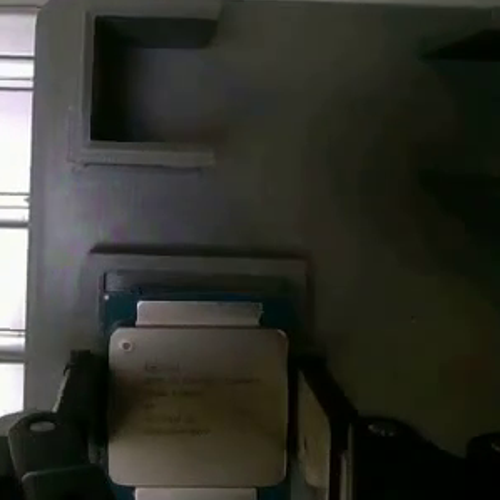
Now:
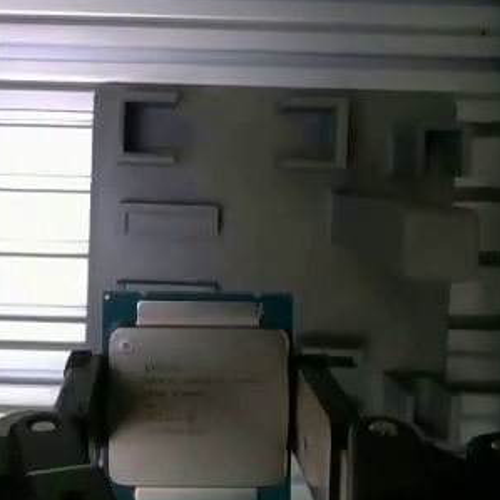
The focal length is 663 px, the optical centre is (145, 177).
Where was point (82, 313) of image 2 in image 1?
hidden
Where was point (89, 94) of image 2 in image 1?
[26, 21]
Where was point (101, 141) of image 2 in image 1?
[48, 118]
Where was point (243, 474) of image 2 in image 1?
moved
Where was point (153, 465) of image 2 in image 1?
moved
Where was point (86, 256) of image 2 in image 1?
[21, 357]
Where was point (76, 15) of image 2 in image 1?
out of view
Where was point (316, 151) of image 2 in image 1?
out of view
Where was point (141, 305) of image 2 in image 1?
moved
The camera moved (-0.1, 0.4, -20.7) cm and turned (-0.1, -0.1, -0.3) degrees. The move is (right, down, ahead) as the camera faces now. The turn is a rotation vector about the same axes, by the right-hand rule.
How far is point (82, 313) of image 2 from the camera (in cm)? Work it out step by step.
Same point in image 1: hidden, so can't triangulate
Estimated depth ≈ 40.3 cm
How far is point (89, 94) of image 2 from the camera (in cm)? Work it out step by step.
Same point in image 1: (26, 21)
Lens distortion: small
With the camera's turn undone = (26, 21) rotated by (0.1, 0.1, 0.3) degrees = (28, 19)
Disparity in y = 19 - 94 = -75 px
Pixels from centre = 19 - 177 = -158 px
Depth = (focal length × move down - pixels from centre × move ahead) / disparity = (663 × 0.4 - (-158) × (-20.7)) / (-75) = (265.2 - 3270.6) / (-75) = -3005.4 / (-75) = 40.1 cm
